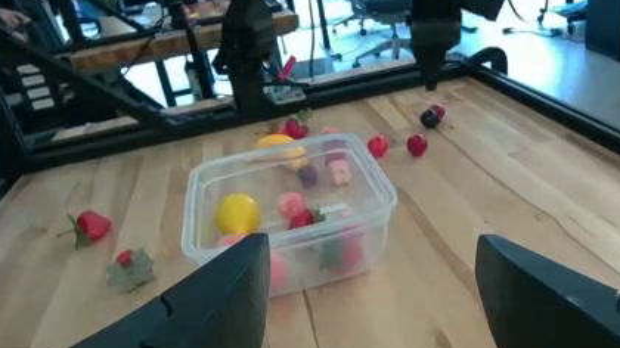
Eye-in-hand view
(1) need distance point 350,19 to point 555,301
Report lengths in centimetres. Round it. Say it as you would aloud.
Solution: Three hundred seventy-two centimetres.
(2) Camera distance of point 572,201 (centimetres)? Round it. Say it as you would aloud.
Solution: Forty-four centimetres.
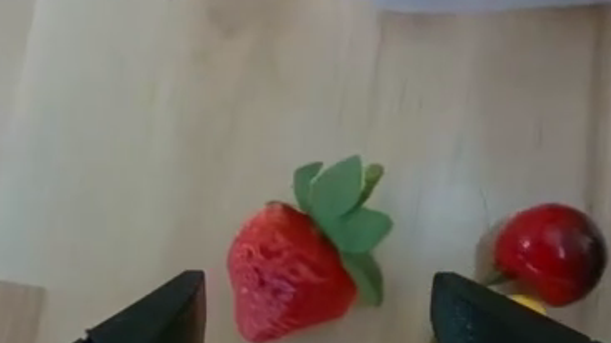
(3) need distance point 130,192 to point 548,59
Report lengths in centimetres. Round it. Say it as you would aloud.
Solution: Twelve centimetres.
(4) Camera distance of point 466,152 (centimetres)? Round it. Say it as you would aloud.
Solution: Fifteen centimetres.
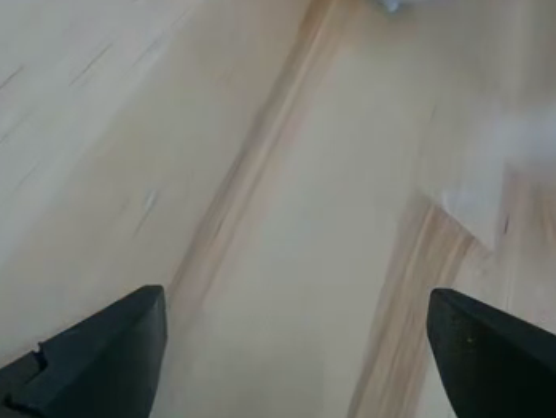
(5) need distance point 450,80 to point 501,169
Report lengths in centimetres. Round it. Say it as you would aloud.
Solution: Four centimetres.
(6) Camera distance of point 461,220 (centimetres)? Round it. Say it as you would aloud.
Solution: Seventeen centimetres.
